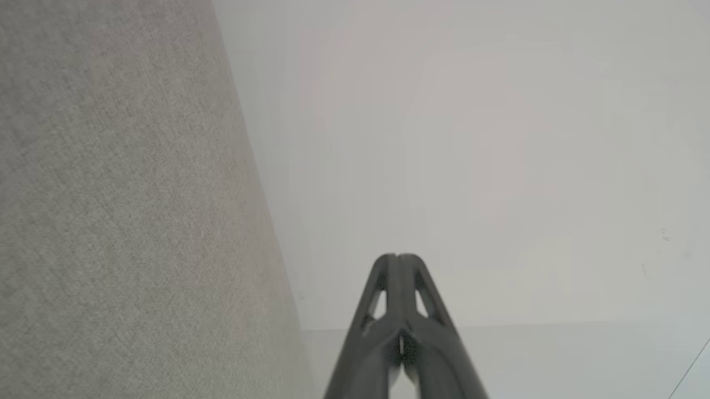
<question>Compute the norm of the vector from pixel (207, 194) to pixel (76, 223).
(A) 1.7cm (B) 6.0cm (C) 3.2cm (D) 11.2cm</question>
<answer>(D) 11.2cm</answer>
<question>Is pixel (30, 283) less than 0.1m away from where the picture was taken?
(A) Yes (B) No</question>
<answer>(B) No</answer>
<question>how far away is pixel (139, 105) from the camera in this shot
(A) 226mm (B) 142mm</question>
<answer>(A) 226mm</answer>
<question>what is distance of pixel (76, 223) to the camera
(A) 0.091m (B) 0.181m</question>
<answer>(B) 0.181m</answer>
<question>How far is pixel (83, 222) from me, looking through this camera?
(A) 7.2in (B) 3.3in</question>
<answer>(A) 7.2in</answer>
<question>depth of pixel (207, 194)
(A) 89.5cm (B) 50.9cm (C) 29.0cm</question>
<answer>(C) 29.0cm</answer>
